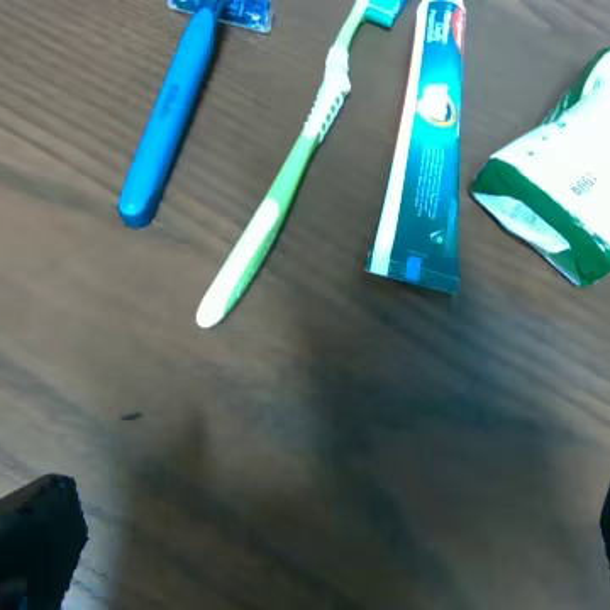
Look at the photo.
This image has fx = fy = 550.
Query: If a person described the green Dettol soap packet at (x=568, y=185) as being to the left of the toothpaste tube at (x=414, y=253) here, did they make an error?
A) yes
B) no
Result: A) yes
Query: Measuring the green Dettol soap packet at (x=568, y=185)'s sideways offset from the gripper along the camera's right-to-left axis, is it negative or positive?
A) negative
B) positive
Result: A) negative
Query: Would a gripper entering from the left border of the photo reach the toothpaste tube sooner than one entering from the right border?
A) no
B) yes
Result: A) no
